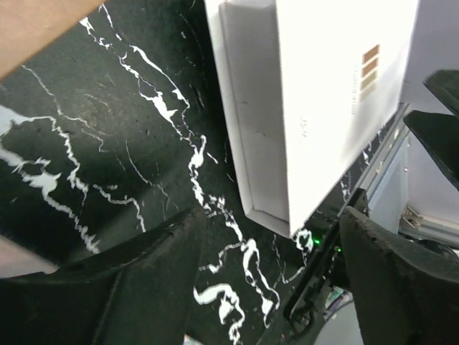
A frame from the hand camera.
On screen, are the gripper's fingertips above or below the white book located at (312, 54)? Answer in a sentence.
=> The gripper's fingertips appear below the white book located at (312, 54) in the frame.
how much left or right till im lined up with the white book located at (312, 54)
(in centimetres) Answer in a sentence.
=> The TCP must translate sideways to align with the white book located at (312, 54), by 2.1 centimetres to the right.
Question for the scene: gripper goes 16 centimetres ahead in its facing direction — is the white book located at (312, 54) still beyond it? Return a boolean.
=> false
